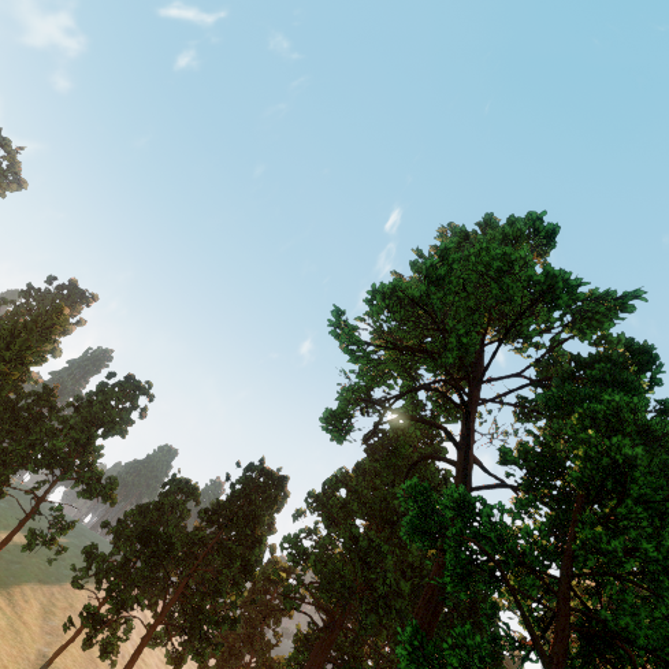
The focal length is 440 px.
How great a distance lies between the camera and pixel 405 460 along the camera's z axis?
37993mm

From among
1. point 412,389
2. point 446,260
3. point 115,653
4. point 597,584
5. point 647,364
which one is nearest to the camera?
point 597,584

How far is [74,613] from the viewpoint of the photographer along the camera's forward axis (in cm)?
5797

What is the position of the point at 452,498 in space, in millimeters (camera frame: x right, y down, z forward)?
(4210, 6024, 15930)

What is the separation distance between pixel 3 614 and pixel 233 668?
34447 millimetres

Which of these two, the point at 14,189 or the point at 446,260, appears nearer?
the point at 446,260

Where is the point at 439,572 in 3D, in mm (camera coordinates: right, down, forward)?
(4850, 11183, 20211)

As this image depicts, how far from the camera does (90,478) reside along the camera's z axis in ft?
131

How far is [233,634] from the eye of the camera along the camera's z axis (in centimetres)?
3854

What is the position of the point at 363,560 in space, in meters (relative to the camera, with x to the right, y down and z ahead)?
(1.74, 14.36, 27.03)

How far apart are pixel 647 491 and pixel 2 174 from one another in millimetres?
93956

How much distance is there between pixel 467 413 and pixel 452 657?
10.4 metres

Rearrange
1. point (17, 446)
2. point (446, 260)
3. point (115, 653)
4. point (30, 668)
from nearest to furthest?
point (446, 260), point (115, 653), point (17, 446), point (30, 668)

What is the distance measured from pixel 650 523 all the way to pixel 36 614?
69369 mm

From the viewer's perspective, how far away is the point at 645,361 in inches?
829

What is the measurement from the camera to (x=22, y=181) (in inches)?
3044

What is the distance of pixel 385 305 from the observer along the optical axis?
25233 mm

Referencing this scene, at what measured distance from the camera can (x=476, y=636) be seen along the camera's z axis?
12671mm

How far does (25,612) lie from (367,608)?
2014 inches

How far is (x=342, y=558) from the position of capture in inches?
1226

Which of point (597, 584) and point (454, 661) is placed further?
point (597, 584)

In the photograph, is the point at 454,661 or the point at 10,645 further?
the point at 10,645

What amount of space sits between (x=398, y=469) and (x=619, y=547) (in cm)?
2062
